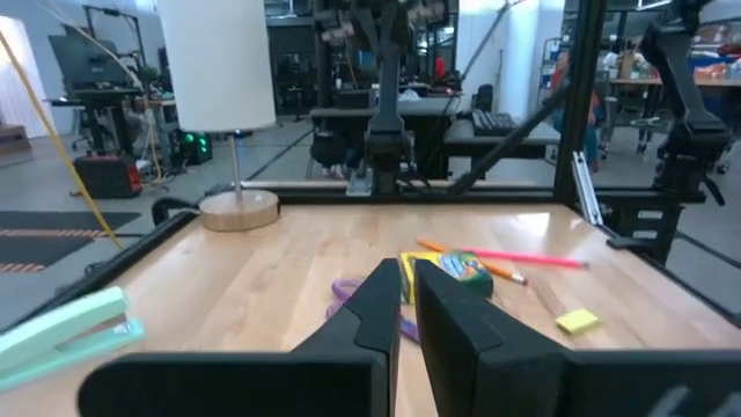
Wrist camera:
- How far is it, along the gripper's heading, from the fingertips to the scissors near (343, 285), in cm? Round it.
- It's 31 cm.
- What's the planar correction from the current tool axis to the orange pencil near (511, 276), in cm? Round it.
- The gripper should go 17 cm right and 19 cm down.
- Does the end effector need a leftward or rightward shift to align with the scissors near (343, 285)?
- left
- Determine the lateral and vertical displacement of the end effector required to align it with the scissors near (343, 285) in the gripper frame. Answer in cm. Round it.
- The in-plane displacement from the gripper axis to the scissors near (343, 285) amounts to 5 cm left and 19 cm down.
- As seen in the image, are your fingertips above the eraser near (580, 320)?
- Yes.
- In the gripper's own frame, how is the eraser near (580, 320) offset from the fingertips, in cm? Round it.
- In the end effector's own frame, reaching the eraser near (580, 320) takes a move of 20 cm right, 18 cm down and 23 cm forward.
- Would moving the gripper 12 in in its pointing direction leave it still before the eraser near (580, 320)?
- No.
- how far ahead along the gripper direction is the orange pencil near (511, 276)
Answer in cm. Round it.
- I'd say 33 cm.
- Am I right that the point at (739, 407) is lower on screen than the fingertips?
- Yes.
